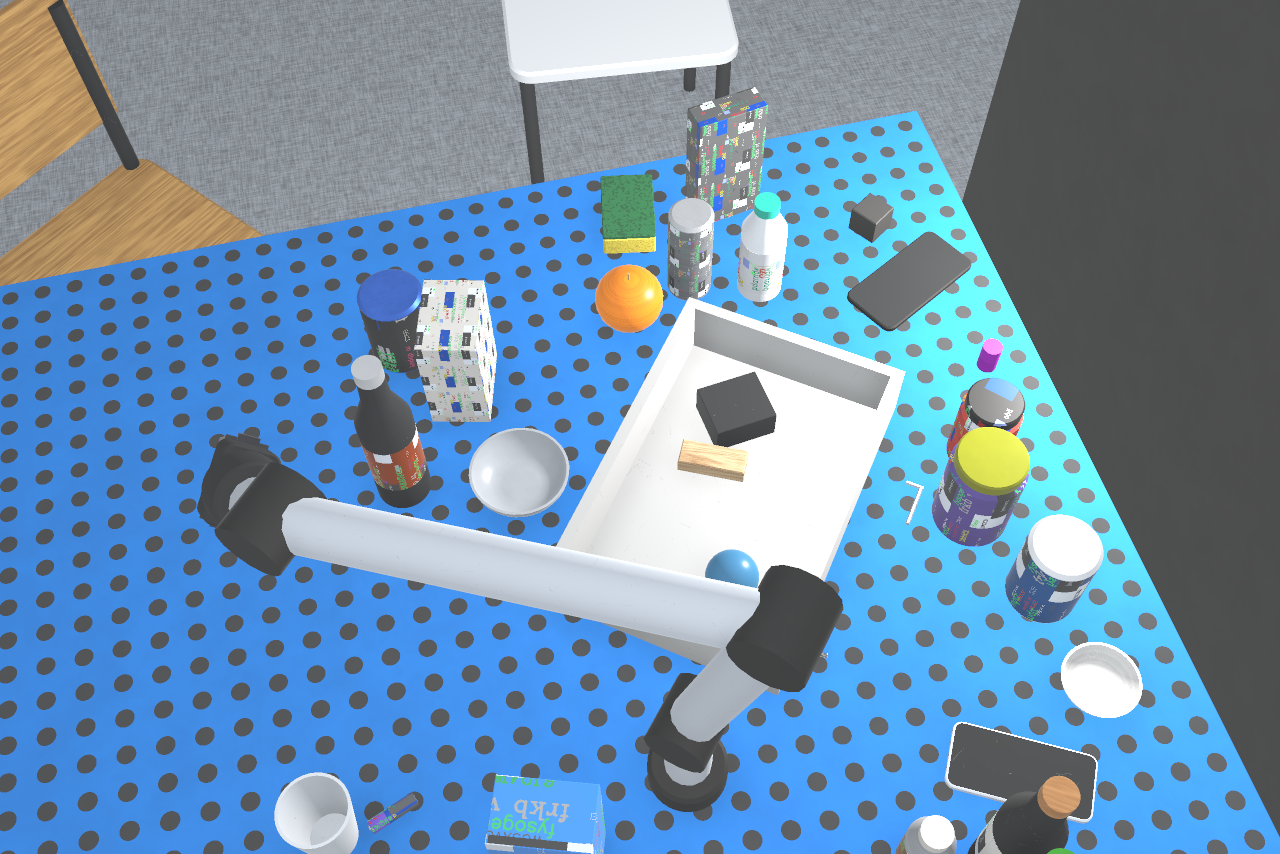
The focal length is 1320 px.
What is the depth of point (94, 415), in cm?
153.4
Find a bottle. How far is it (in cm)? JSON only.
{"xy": [389, 437], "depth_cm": 134.4}
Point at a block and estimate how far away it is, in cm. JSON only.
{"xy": [713, 460], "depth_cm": 146.5}
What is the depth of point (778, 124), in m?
3.03
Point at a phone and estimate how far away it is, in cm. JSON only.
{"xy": [909, 281], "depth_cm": 161.5}
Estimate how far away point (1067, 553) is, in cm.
130.4
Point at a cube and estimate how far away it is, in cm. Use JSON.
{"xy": [871, 217], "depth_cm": 163.1}
